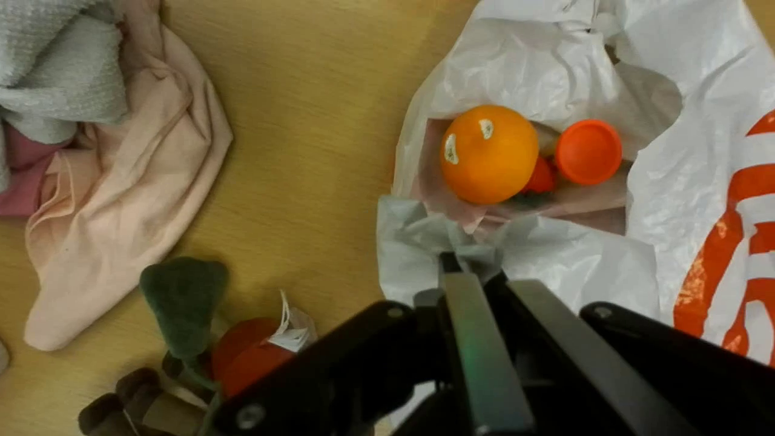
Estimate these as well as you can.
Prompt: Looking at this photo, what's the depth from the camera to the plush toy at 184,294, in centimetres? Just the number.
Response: 35.8

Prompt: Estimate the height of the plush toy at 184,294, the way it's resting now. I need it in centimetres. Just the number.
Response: 4.3

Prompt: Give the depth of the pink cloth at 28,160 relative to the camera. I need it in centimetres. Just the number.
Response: 34.7

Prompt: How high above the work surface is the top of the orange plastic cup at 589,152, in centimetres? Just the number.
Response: 5.8

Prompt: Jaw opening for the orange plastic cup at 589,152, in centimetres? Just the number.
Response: 5.2

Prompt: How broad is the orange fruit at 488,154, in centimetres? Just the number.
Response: 7.1

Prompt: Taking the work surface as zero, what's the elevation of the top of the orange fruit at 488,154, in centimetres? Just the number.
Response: 8.2

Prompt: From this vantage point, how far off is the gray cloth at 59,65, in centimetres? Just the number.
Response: 28.8

